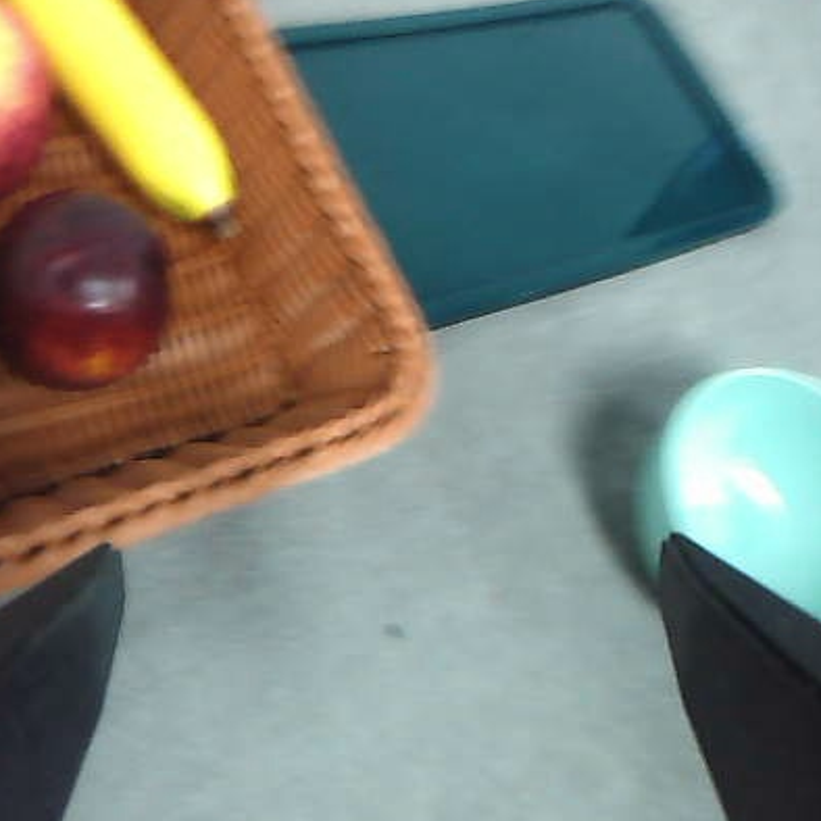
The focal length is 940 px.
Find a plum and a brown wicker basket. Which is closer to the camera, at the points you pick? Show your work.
Plum: at (82, 284), depth ≈ 29.2 cm
Brown wicker basket: at (340, 403), depth ≈ 32.9 cm
Compare the depths: 29.2 < 32.9
Closer: plum
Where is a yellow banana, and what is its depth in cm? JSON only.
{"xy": [69, 13], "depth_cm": 35.0}
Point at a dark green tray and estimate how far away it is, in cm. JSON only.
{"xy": [526, 151], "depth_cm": 47.2}
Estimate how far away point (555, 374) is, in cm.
42.2
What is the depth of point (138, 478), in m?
0.29
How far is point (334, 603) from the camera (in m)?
0.34
